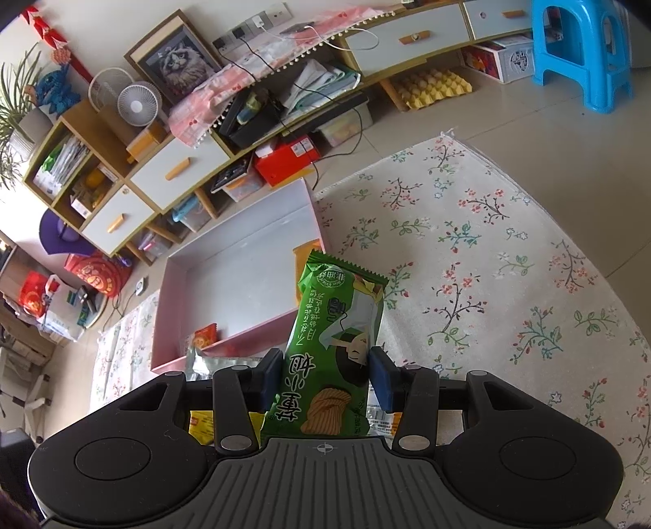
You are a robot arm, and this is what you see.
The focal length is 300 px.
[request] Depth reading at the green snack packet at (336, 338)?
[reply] 4.7 inches
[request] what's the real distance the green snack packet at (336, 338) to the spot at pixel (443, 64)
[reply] 56.8 inches
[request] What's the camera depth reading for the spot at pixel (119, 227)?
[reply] 41.2 inches
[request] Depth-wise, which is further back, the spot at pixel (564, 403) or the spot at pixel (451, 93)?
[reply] the spot at pixel (451, 93)
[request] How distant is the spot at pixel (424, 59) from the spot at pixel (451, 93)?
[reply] 7.1 inches
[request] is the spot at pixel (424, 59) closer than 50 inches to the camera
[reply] yes
